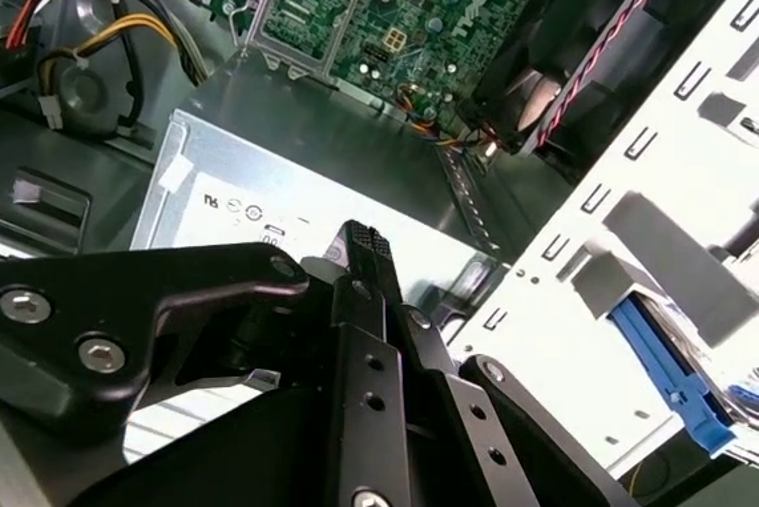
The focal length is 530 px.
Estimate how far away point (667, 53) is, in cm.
16.5
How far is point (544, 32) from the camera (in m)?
0.213
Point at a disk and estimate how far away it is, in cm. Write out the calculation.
Pixel: (674, 373)
Edges: (655, 386), (688, 363)
Size in pixels = √((688 − 655)² + (386 − 363)²) = 40 px
Physical size ≈ 2.2 cm
Depth = focal length × physical size ÷ size in pixels = 530 × 2.2 ÷ 40 = 29.1 cm
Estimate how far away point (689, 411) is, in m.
0.285
